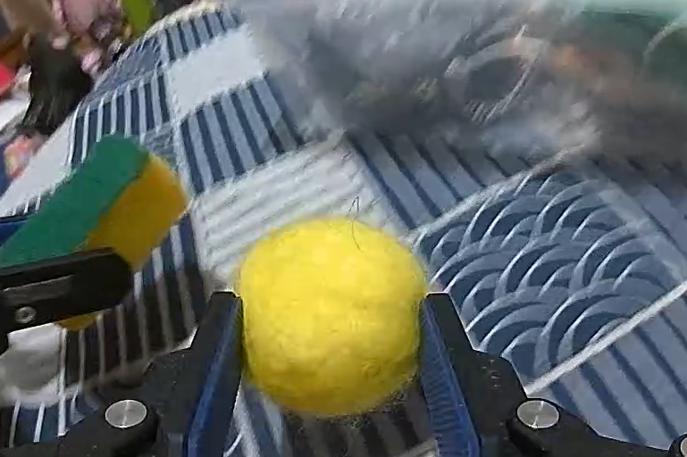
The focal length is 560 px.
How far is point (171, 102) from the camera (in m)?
0.32
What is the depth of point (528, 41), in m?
0.17
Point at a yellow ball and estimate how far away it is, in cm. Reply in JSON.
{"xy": [329, 292], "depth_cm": 11.0}
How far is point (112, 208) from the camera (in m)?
0.16
